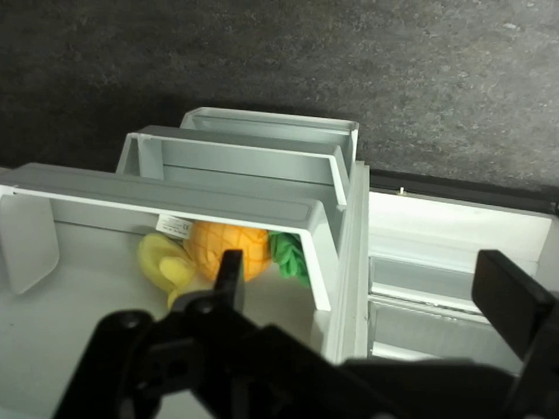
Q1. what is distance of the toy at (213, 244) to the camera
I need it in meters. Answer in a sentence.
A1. The camera is 0.46 meters from the toy at (213, 244).

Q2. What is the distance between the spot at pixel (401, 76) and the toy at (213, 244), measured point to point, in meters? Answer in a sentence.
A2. I'd say 1.02 meters.

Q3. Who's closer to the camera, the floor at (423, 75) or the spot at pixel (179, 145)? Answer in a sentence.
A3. The spot at pixel (179, 145) sits closer.

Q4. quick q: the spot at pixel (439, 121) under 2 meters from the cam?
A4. yep

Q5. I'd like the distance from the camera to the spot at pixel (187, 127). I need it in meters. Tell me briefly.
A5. Somewhere near 1.13 meters.

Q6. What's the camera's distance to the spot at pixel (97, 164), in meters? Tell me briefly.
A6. About 1.62 meters.

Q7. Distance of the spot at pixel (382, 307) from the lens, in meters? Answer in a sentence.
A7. It's about 1.06 meters away.

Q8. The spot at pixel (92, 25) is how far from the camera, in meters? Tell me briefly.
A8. 1.42 meters, roughly.

